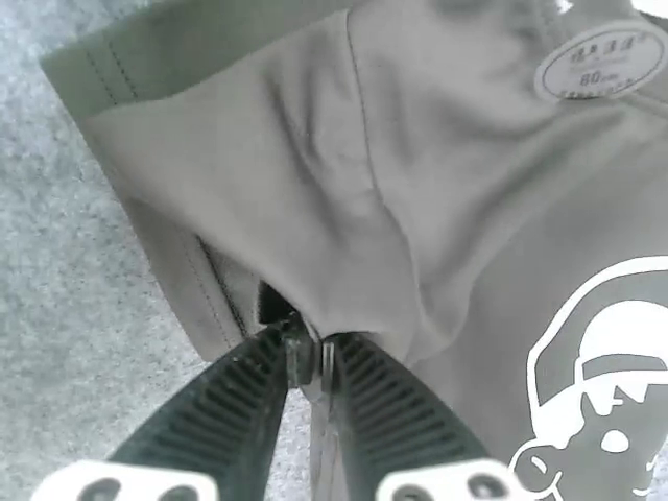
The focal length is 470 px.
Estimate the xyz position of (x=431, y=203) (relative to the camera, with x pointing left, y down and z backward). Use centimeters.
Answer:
(-3.0, -1.6, -15.8)

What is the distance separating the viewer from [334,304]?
14.4 centimetres

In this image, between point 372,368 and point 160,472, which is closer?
point 160,472

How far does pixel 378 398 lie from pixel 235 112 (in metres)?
0.090

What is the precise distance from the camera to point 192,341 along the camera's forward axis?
0.172m

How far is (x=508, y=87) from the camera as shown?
0.484 ft

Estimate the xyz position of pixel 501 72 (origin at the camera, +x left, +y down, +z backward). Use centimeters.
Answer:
(-4.9, -5.5, -14.5)

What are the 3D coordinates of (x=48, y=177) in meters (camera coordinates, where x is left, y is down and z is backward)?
(0.096, -0.024, -0.154)

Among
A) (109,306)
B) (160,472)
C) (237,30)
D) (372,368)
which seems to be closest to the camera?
(160,472)

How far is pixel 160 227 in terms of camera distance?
157 mm

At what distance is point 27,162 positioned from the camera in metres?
0.152

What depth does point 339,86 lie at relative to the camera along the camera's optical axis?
143 mm

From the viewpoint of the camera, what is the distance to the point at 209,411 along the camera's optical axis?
3.87 inches

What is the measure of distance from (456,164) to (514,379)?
89 mm

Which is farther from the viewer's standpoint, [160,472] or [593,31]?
[593,31]

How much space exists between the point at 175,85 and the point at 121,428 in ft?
0.444

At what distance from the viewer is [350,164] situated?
15.0 cm

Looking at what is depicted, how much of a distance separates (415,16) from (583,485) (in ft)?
0.645

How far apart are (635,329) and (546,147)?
0.081 m

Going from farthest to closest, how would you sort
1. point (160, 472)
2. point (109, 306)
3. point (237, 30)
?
point (109, 306), point (237, 30), point (160, 472)

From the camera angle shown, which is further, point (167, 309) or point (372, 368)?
point (167, 309)

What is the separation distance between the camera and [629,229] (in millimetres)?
168

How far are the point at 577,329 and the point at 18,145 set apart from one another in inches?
8.04
